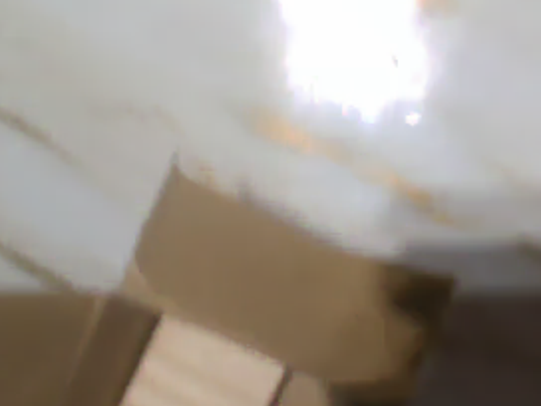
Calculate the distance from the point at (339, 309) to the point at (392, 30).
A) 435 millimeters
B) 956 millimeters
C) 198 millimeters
C
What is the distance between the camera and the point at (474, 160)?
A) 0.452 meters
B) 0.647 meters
A
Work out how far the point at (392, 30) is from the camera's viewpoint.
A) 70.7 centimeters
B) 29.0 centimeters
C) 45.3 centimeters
C
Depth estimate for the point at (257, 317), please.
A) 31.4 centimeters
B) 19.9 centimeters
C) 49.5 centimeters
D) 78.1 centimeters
A
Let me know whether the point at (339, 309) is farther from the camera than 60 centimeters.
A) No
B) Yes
A
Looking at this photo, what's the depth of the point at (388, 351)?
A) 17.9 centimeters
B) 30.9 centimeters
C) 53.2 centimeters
B
